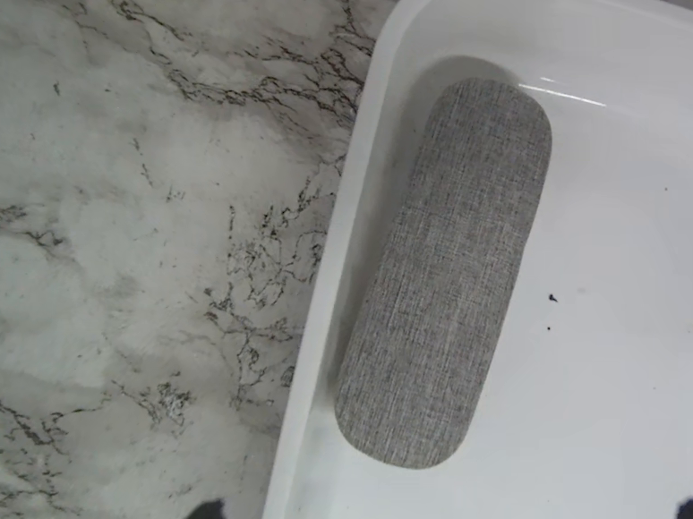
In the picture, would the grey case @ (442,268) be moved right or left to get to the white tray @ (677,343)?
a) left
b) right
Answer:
b
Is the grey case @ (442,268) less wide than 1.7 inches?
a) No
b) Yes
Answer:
a
